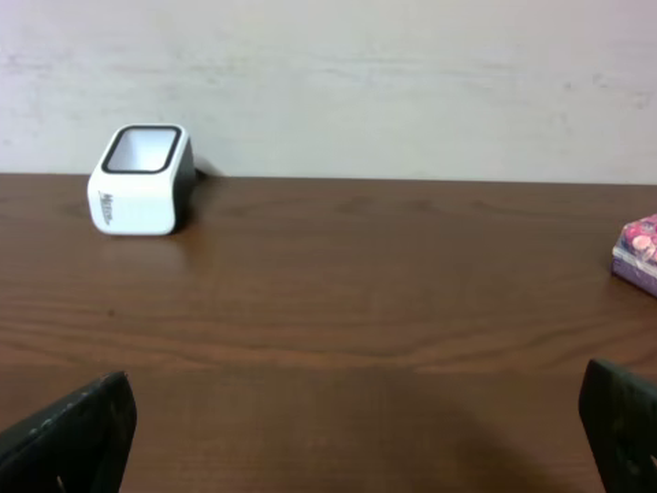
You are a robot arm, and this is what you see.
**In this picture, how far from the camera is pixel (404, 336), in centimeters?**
34.7 centimeters

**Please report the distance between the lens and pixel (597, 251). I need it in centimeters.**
45.0 centimeters

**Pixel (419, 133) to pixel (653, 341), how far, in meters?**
0.346 meters

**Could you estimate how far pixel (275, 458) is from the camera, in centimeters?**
26.2 centimeters

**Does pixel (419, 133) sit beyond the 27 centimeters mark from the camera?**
yes

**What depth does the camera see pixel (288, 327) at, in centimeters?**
35.6 centimeters

